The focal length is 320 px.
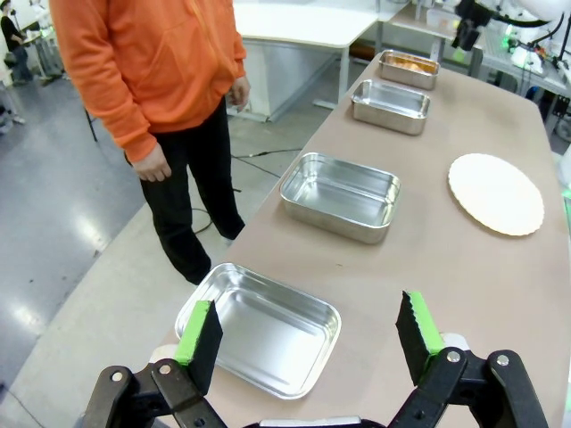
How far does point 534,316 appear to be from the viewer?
390 mm

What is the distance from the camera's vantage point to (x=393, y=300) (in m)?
0.436

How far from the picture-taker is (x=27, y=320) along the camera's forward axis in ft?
4.211

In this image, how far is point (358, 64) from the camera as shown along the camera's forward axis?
2731 millimetres

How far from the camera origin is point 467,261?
0.467 m

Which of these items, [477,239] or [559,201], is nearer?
[477,239]

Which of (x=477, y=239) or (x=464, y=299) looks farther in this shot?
(x=477, y=239)

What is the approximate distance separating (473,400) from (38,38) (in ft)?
16.389

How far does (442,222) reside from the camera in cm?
52.4

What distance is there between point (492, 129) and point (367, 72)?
0.414 meters

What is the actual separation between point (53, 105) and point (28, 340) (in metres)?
2.862

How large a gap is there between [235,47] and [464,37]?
60.0 centimetres

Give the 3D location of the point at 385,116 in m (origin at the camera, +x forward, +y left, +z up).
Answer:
(0.677, -0.225, 0.229)

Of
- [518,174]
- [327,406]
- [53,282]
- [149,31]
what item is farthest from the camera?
[53,282]

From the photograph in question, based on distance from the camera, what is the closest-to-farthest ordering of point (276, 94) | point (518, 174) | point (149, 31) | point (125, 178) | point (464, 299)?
point (464, 299)
point (149, 31)
point (518, 174)
point (125, 178)
point (276, 94)

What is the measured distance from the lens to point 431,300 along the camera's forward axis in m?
0.430

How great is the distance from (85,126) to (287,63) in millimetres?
1879

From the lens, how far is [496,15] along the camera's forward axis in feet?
1.709

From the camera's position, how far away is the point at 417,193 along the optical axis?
571mm

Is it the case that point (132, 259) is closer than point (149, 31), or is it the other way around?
point (149, 31)

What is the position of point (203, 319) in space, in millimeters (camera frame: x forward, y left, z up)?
(119, 32, -39)

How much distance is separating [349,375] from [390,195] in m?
0.309

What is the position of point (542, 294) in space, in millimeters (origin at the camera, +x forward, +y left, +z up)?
(410, -433, -128)
